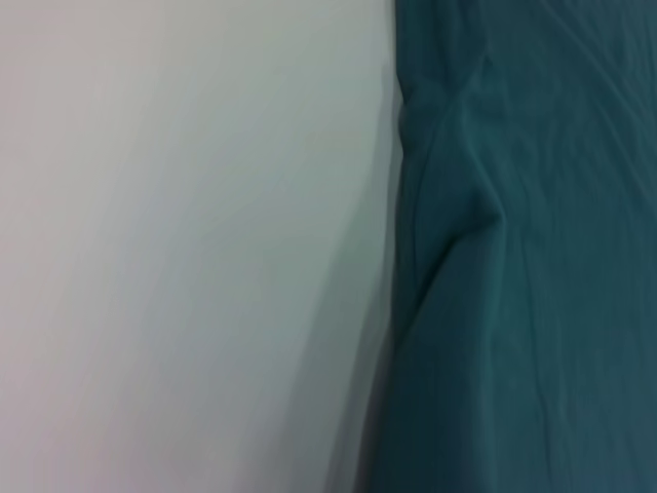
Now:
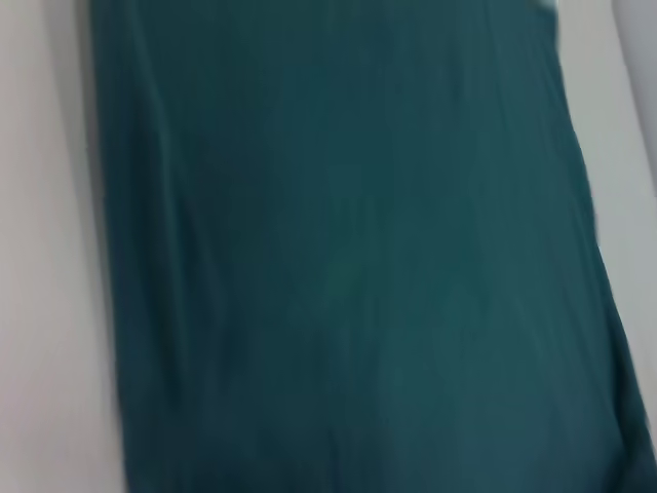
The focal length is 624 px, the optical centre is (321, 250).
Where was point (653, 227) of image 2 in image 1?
out of view
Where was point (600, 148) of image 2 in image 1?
out of view
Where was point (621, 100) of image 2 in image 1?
out of view
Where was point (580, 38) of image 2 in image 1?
out of view
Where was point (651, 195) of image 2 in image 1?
out of view
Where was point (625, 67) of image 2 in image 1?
out of view
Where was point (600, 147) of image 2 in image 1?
out of view
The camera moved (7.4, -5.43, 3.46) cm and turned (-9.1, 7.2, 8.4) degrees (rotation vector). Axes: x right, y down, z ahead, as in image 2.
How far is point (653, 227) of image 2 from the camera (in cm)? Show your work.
Same point in image 1: out of view, so can't triangulate
Depth ≈ 77.2 cm
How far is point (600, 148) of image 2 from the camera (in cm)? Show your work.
Same point in image 1: out of view, so can't triangulate
Depth ≈ 69.0 cm
